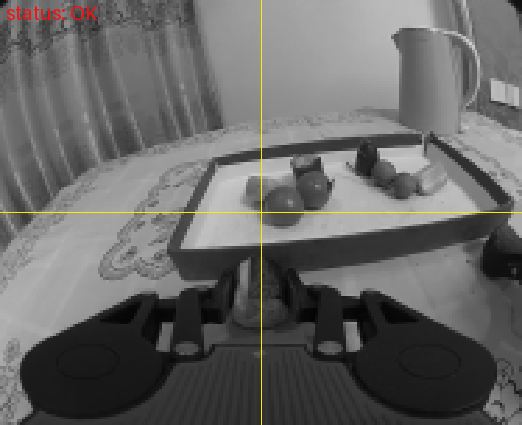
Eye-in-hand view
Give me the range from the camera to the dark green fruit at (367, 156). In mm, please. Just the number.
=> 260
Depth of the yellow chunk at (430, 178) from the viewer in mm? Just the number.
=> 216
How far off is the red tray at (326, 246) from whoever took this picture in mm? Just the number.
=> 157
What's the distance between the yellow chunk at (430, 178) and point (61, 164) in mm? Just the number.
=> 1021
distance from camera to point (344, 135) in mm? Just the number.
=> 410
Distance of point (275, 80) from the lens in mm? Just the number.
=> 1087
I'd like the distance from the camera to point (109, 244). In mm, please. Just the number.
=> 255
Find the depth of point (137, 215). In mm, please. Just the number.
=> 300
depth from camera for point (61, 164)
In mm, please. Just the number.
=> 659
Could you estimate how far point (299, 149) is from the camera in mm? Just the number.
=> 312
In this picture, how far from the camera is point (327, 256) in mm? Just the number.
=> 164
